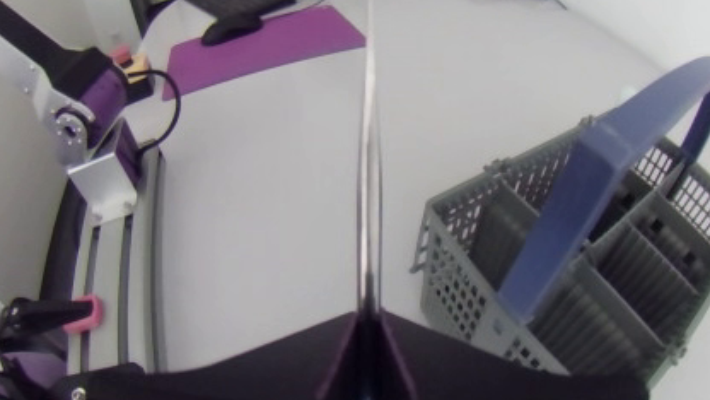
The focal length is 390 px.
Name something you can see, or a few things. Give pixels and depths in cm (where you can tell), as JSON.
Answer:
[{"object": "basket", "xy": [594, 255], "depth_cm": 19.3}, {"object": "knife", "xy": [369, 135]}]

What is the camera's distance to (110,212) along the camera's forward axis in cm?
32.5

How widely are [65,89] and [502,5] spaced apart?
2.760 feet

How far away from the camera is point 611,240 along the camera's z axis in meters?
0.194

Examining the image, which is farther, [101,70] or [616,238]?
[101,70]

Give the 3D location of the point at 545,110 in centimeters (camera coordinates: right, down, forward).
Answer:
(25.2, -12.2, 46.4)

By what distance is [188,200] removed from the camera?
1.278ft

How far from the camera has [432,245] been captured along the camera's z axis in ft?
0.700

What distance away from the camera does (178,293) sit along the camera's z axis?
0.312 m

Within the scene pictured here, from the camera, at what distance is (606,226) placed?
257mm

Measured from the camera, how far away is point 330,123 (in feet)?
1.512

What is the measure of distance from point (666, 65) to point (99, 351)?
3.156ft

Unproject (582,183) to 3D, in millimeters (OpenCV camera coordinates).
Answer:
(70, -6, 105)

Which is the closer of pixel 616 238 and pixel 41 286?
pixel 616 238

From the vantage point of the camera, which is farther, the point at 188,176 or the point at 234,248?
the point at 188,176

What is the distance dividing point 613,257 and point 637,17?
0.706 metres

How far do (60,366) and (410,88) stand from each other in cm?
52.3

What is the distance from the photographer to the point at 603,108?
1.535ft
